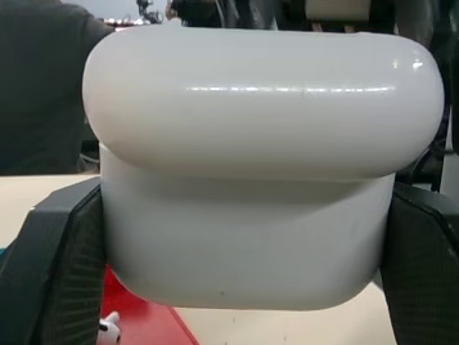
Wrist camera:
How wide does the white case measure?
around 0.048 m
